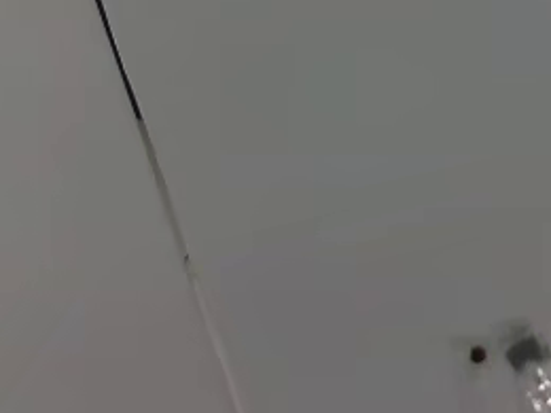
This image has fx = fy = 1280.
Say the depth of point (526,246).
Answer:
About 66 centimetres
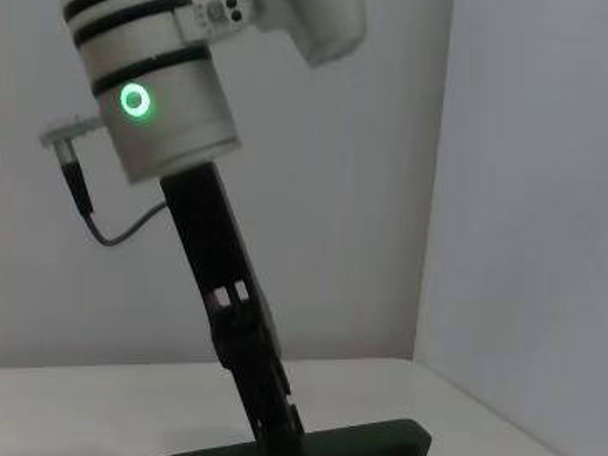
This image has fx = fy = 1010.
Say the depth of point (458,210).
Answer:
About 89 centimetres
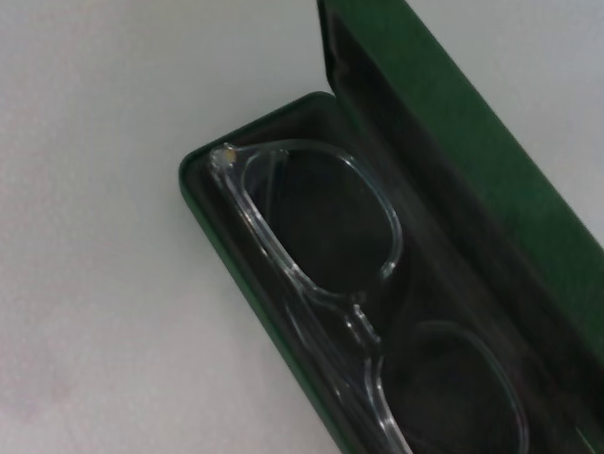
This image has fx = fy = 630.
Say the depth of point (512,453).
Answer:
About 19 centimetres
